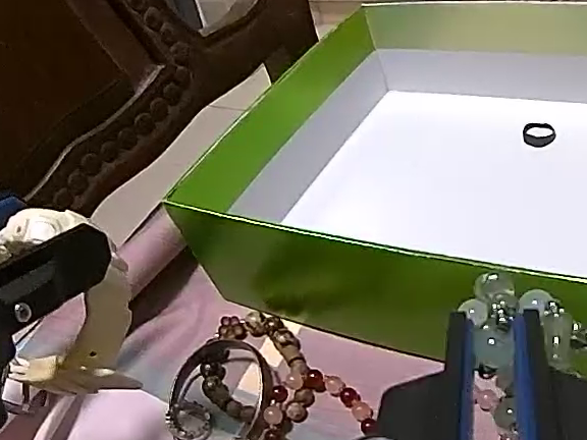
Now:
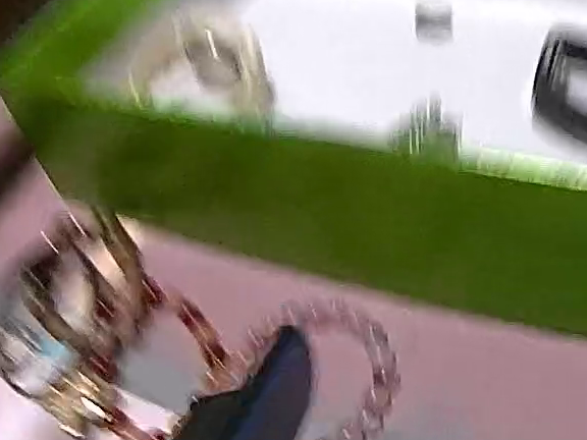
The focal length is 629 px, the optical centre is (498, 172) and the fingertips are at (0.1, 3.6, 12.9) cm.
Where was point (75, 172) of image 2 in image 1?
[239, 280]
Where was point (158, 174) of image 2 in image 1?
[312, 280]
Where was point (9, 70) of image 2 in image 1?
[174, 194]
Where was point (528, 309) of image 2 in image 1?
out of view
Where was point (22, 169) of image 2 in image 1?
[189, 276]
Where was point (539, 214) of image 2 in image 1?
out of view
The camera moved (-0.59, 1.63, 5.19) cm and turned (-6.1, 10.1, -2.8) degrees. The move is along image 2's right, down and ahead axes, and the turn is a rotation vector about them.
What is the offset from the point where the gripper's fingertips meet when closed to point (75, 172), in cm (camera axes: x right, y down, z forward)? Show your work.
Match in image 1: (239, 280)
Lens distortion: too large to triangulate
Estimated depth ≈ 21.0 cm
Right of the camera ≈ -16.9 cm
Down from the camera ≈ 0.0 cm
From the fingertips = (right, down, depth) − fingertips = (-16.9, 0.0, 21.0) − (0.1, 3.6, 12.9) = (-17.0, -3.6, 8.1) cm
Between the fingers? no
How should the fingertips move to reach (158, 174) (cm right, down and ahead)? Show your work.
Match in image 1: (312, 280)
Lens distortion: too large to triangulate
Estimated depth ≈ 19.2 cm
Right of the camera ≈ -11.6 cm
Down from the camera ≈ 0.1 cm
From the fingertips = (right, down, depth) − fingertips = (-11.6, 0.1, 19.2) − (0.1, 3.6, 12.9) = (-11.7, -3.5, 6.3) cm
Between the fingers? no
